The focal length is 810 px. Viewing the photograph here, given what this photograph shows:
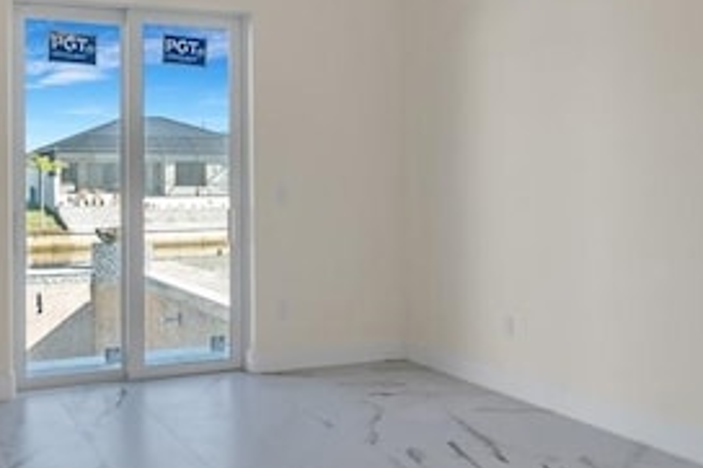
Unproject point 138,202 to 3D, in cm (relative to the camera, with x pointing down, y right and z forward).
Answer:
(-20, -137, 505)

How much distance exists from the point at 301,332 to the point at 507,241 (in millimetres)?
1514

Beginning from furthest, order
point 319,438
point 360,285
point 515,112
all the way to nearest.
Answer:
1. point 360,285
2. point 515,112
3. point 319,438

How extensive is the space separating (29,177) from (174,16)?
4.57 ft

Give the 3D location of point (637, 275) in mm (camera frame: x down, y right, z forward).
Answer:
(191, 1369, 4224)

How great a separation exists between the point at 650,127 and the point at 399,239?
2.19m

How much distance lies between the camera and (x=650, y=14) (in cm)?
406

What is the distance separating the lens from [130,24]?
4.94 metres

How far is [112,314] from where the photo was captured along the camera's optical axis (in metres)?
5.06

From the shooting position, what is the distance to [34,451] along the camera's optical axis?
12.3ft

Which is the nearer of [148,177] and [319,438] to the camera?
[319,438]

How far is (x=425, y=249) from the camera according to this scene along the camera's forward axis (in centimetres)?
573

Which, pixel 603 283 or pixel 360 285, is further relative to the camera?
pixel 360 285

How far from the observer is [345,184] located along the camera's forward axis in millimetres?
5680

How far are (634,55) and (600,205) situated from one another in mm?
770

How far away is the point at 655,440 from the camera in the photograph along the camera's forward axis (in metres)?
4.16

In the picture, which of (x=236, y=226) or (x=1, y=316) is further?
(x=236, y=226)

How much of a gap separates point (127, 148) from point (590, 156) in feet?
8.91

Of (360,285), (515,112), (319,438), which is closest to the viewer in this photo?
(319,438)

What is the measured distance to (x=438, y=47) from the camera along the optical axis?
548 cm

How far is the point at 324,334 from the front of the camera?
18.5 ft

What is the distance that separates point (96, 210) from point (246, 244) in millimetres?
1035

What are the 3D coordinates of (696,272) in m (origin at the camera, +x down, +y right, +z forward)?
(0.16, 1.53, 3.94)
